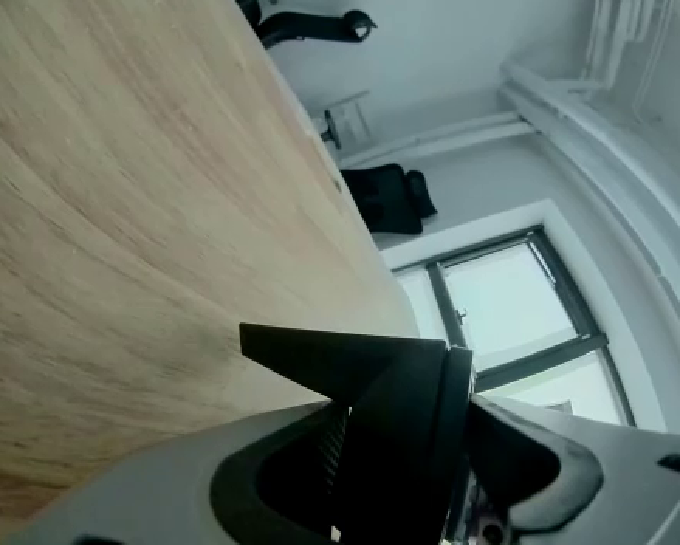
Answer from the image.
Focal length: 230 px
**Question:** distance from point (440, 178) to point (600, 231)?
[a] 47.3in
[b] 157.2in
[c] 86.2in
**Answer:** a

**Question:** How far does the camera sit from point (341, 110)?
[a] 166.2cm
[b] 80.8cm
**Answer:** a

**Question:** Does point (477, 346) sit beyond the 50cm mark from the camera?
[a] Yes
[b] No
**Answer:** a

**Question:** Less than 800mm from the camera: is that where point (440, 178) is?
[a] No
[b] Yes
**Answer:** a

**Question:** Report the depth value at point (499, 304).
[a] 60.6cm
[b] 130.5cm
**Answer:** b

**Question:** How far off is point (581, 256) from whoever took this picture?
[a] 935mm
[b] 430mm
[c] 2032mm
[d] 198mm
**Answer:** a

